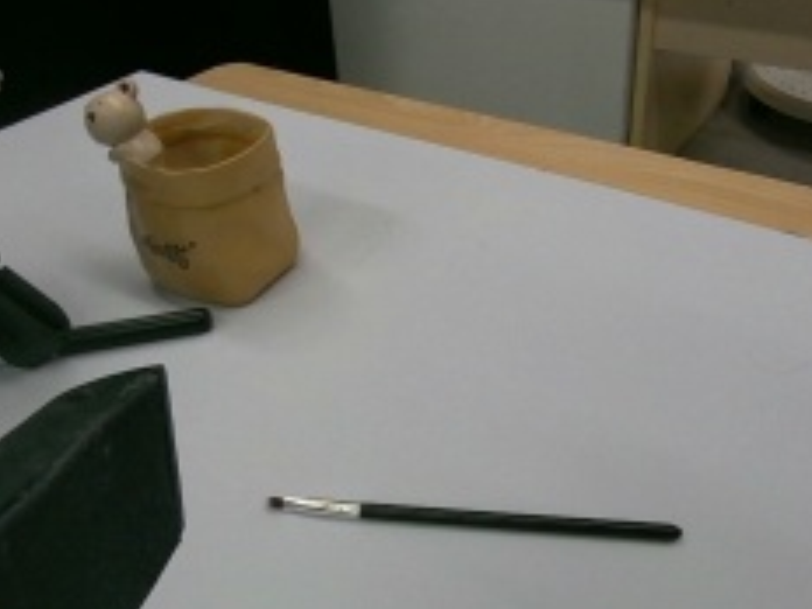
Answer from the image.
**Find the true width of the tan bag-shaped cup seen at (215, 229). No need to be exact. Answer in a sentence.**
The width of the tan bag-shaped cup seen at (215, 229) is 77 mm.

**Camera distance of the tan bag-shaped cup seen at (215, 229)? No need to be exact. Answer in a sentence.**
The distance between the camera and the tan bag-shaped cup seen at (215, 229) comes out to 358 mm.

